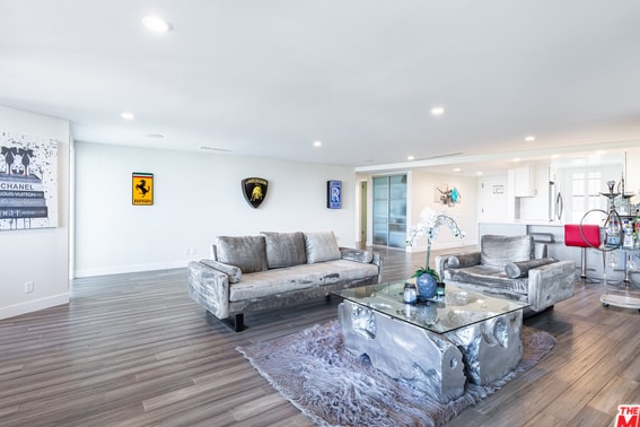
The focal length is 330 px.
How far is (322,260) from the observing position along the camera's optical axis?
14.9 ft

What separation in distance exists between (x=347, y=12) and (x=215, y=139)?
13.4 feet

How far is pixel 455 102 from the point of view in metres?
3.51

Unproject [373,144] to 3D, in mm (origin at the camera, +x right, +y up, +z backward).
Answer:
(943, 1245, -5859)

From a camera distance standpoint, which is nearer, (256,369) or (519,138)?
(256,369)

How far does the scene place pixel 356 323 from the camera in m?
2.74

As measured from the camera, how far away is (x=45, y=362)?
8.55 ft

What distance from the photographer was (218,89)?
10.4 ft

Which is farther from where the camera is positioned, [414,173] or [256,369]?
[414,173]

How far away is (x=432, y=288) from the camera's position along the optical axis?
275 cm

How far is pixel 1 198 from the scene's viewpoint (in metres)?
3.54

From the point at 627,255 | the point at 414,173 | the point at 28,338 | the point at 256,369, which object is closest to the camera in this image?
the point at 256,369

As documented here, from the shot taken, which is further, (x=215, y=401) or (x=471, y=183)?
(x=471, y=183)

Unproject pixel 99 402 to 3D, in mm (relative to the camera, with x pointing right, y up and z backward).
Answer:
(-1393, -1193, -2076)

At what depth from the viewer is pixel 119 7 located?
5.92 ft

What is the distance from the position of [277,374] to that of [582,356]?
249 cm

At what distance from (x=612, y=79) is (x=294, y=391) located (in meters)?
3.66

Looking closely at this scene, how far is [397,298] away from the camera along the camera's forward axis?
9.37 feet

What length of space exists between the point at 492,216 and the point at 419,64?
29.4 ft

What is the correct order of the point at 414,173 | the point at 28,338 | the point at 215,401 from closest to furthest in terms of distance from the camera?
the point at 215,401
the point at 28,338
the point at 414,173

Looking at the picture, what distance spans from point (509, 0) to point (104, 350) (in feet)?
12.6

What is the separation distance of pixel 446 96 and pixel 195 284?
3.34m

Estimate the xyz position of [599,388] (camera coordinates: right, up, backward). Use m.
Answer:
(1.89, -1.18, -2.28)
